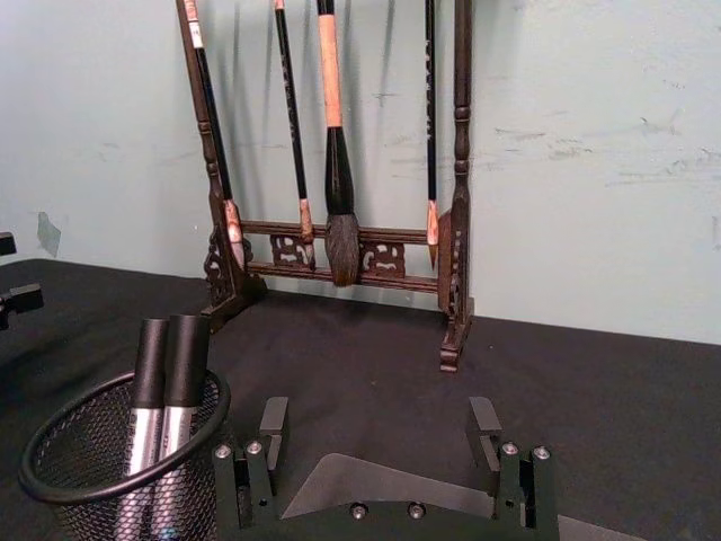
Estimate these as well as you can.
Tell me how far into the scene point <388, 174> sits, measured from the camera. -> Roughly 17.1in.
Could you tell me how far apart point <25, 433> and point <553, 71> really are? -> Roughly 19.7in.
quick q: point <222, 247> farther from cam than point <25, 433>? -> Yes.
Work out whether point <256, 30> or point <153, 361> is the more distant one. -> Point <256, 30>.
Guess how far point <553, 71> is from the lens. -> Roughly 13.5in.
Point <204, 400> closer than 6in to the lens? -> No.
